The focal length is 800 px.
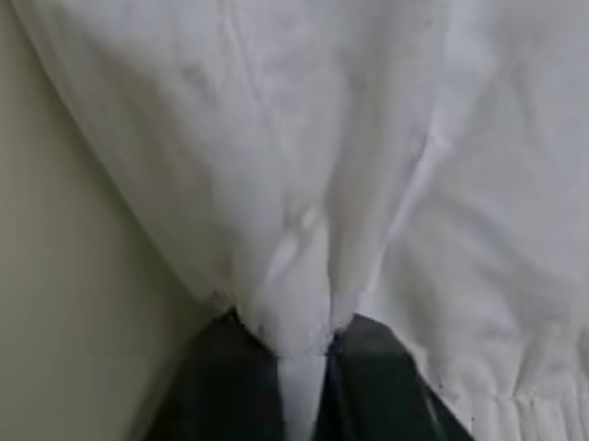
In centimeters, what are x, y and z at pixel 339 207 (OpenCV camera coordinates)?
(0.4, -0.1, 8.1)

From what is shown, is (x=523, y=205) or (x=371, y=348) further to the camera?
(x=523, y=205)

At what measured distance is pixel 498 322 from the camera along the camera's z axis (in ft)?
0.333

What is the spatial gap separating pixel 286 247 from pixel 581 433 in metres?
0.051

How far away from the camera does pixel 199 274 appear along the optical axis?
8.0 centimetres

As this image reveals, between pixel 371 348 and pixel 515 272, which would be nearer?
pixel 371 348

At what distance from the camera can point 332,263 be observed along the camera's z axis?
7.9cm

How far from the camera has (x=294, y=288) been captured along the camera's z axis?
0.076 m

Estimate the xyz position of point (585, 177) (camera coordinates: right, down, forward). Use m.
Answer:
(0.037, -0.005, 0.108)

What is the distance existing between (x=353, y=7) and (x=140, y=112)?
0.082 feet

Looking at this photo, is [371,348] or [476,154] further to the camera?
[476,154]

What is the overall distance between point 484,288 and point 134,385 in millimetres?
44

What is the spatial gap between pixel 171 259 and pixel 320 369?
21 millimetres

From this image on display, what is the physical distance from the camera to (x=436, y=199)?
0.326ft

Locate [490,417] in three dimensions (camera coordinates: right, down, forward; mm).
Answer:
(24, 24, 100)

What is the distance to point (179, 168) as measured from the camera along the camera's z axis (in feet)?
0.256

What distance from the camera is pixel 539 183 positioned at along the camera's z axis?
10.5 centimetres

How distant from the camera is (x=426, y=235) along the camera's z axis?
3.89 inches

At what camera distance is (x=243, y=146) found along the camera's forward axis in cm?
7.7

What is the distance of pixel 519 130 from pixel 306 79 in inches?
1.40

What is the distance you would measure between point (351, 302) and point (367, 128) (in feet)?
0.061
